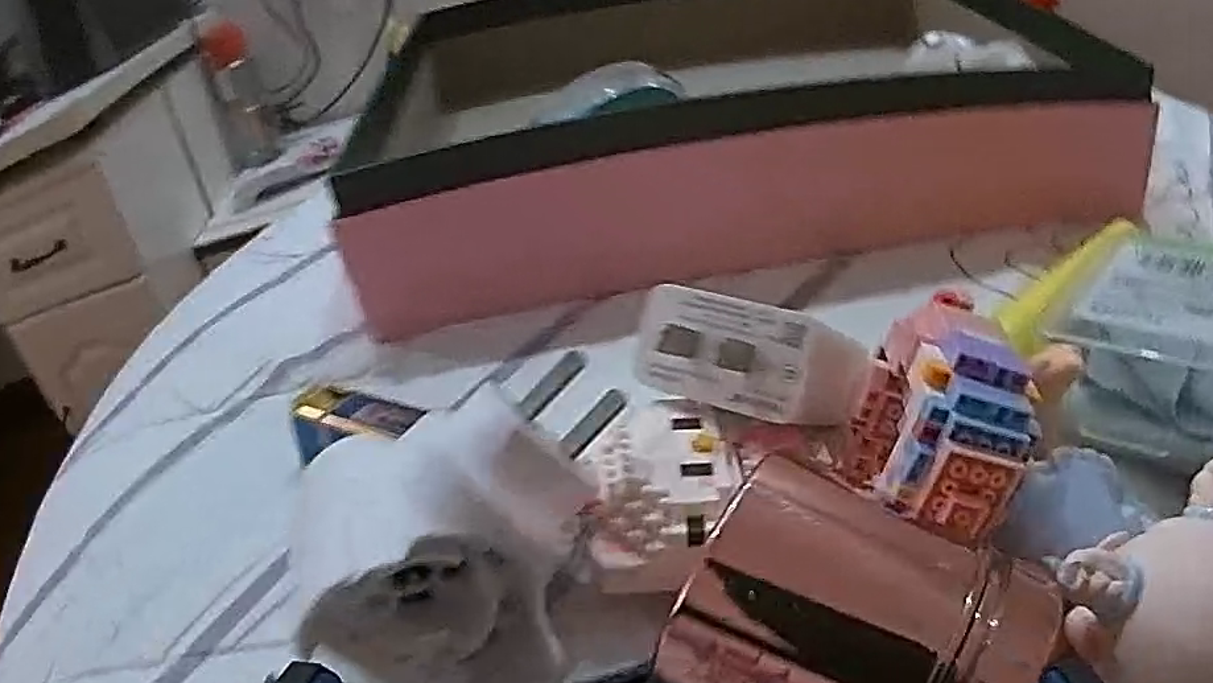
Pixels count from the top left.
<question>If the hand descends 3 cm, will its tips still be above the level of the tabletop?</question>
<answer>no</answer>
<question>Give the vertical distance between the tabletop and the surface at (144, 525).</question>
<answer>0.0 cm</answer>
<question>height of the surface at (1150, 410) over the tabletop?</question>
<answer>1.7 cm</answer>
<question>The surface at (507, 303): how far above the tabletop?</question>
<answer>0.0 cm</answer>
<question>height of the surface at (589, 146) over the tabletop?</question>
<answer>4.7 cm</answer>
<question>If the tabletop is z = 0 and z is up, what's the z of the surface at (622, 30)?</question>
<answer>2.8 cm</answer>
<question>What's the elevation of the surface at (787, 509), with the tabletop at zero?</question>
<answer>4.6 cm</answer>
